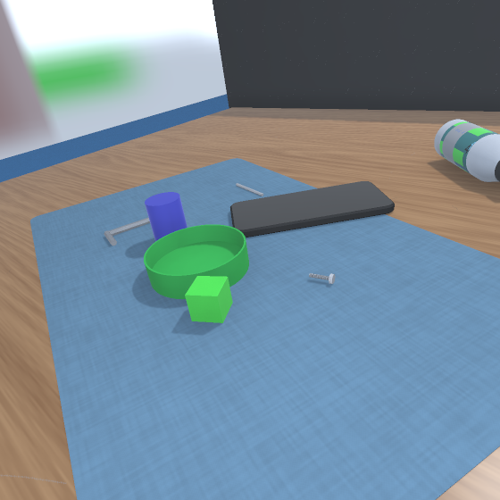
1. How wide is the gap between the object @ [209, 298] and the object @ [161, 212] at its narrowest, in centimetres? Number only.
10.1
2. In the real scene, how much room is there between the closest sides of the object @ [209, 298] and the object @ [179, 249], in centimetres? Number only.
0.5
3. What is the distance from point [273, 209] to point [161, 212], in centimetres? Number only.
11.1
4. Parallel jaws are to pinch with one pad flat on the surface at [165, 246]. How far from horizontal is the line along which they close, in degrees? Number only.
1
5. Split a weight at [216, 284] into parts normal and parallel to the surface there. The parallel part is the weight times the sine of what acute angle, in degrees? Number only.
1
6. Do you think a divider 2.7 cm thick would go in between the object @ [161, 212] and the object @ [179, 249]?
no
